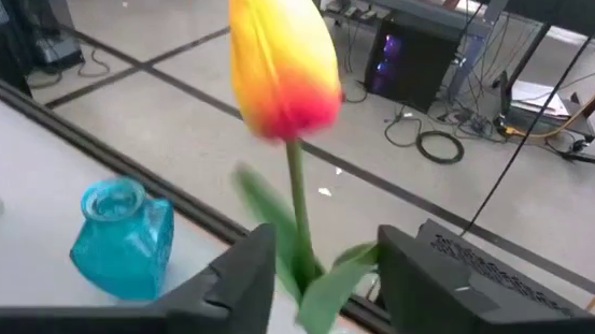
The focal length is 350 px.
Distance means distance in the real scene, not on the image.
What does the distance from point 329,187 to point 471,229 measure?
2.294ft

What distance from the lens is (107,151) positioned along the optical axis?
1.482 ft

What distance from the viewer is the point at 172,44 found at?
2.485 meters

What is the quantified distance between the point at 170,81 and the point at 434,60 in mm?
1609

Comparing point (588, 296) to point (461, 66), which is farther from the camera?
point (461, 66)

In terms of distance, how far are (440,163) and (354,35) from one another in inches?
61.76

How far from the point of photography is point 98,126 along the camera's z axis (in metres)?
1.752

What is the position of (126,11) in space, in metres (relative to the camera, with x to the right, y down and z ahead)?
(-1.362, -1.240, 2.771)

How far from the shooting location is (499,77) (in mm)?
2638

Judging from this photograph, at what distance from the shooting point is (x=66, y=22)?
6.609 feet

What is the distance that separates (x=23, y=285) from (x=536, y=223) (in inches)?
79.41

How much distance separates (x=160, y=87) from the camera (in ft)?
6.846

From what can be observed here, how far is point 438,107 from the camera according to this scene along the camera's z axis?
2347 millimetres

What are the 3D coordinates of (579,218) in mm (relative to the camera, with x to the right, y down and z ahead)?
(1460, 268, 1779)

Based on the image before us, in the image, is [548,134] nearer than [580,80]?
Yes

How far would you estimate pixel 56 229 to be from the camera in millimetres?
375

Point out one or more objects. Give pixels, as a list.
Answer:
- yellow-and-red tulip [285, 56]

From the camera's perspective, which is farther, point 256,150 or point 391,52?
point 391,52
